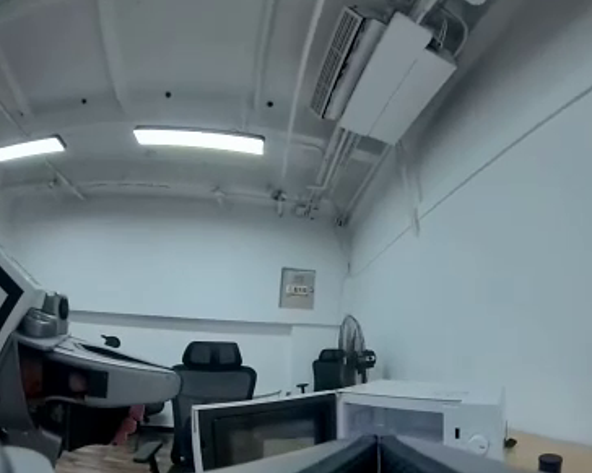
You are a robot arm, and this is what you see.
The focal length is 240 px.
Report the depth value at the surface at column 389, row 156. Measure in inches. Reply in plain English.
From where the picture was taken, the surface at column 389, row 156 is about 99.6 in away.

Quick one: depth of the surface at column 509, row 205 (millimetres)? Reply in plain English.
The z-distance from the camera to the surface at column 509, row 205 is 929 mm.

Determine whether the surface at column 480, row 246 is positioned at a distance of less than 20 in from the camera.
no

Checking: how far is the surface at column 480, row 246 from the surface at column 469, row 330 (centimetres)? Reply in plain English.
distance from the surface at column 480, row 246 to the surface at column 469, row 330 is roughly 47.4 cm

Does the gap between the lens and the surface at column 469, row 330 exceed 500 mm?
yes

